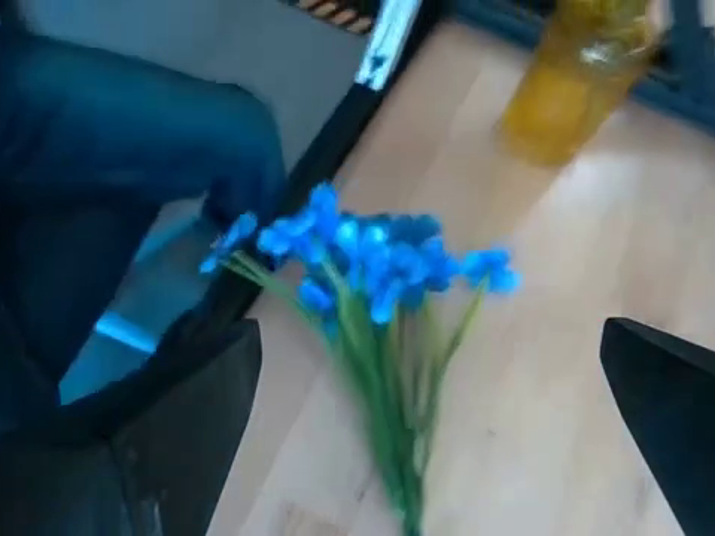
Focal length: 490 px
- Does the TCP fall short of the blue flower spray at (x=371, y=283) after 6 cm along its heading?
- Yes
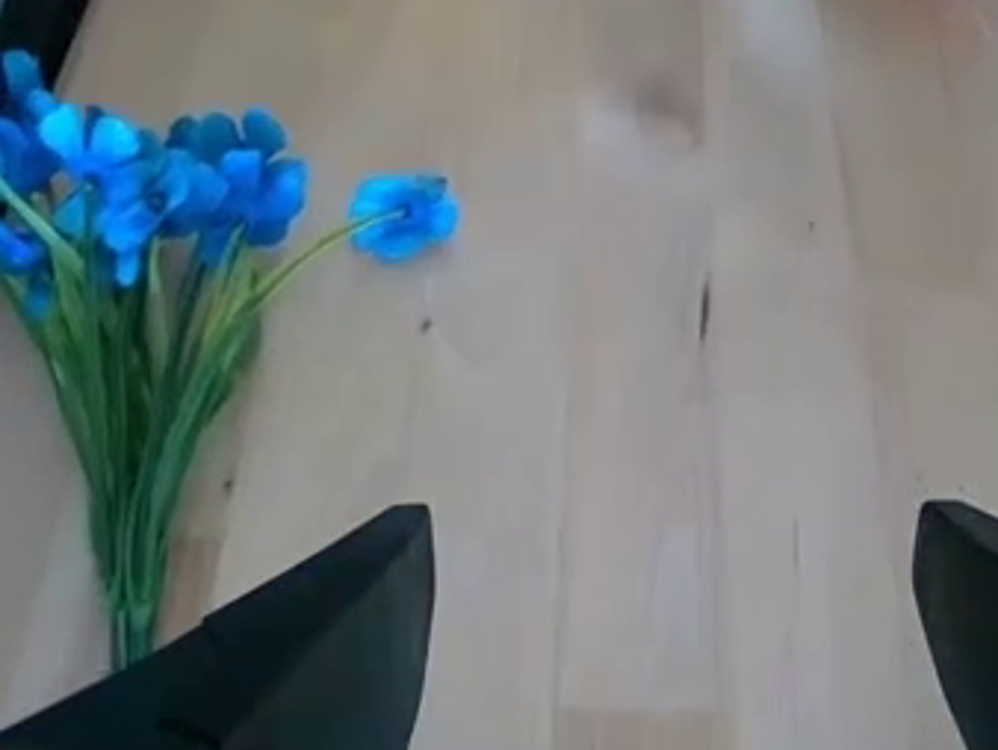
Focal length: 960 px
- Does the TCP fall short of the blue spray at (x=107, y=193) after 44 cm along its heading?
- No
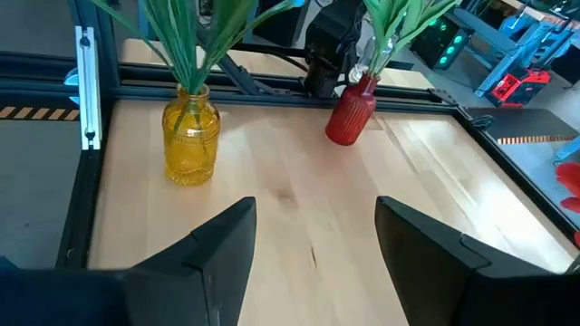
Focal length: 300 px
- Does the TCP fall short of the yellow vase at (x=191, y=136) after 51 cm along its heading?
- No
